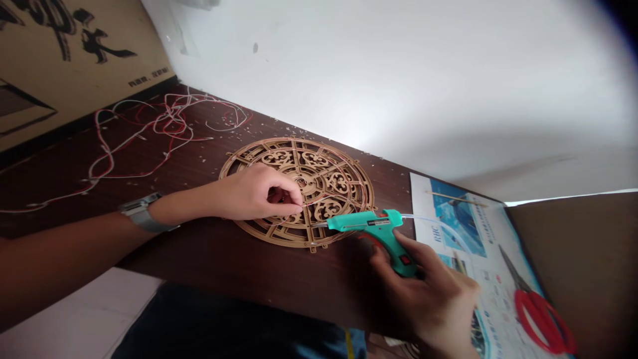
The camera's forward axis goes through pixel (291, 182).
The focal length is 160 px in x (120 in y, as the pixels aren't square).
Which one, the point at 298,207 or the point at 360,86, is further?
the point at 360,86

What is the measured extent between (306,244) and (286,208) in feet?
0.28

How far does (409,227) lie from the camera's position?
0.31 metres

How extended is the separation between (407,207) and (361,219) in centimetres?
17.8

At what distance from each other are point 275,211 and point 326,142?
25.7 centimetres

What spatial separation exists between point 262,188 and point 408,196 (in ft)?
1.09

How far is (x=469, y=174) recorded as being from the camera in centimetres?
42.0

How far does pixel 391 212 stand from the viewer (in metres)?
0.23

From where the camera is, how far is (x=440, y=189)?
1.291 feet

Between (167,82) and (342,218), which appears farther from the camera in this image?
(167,82)

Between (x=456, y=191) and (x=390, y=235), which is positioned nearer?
(x=390, y=235)

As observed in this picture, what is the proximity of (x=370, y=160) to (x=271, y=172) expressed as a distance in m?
0.29

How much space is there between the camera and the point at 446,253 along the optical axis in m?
0.30

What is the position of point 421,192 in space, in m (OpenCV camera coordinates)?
(0.295, 0.031, 0.363)

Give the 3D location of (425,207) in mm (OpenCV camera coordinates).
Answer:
(291, 73, 348)

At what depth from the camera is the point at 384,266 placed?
0.20 meters

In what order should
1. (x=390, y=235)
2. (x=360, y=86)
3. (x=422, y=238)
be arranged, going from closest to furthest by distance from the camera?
1. (x=390, y=235)
2. (x=422, y=238)
3. (x=360, y=86)

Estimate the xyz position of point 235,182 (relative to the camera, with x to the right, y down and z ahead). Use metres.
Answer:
(-0.060, 0.002, 0.172)

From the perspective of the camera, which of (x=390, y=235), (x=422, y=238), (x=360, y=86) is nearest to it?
(x=390, y=235)

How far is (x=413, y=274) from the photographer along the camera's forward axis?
20.1cm

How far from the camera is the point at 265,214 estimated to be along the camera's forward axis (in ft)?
0.60

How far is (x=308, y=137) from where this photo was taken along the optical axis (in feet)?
1.17

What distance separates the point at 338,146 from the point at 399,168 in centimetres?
16.8
